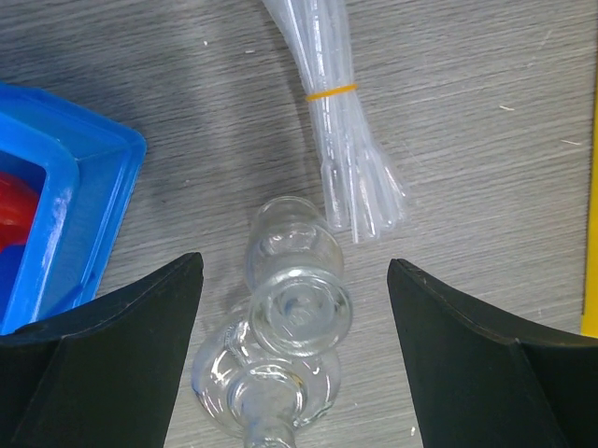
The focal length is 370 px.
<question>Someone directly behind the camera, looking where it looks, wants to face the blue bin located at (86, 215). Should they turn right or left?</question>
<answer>left</answer>
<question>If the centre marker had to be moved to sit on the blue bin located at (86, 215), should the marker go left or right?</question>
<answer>left</answer>
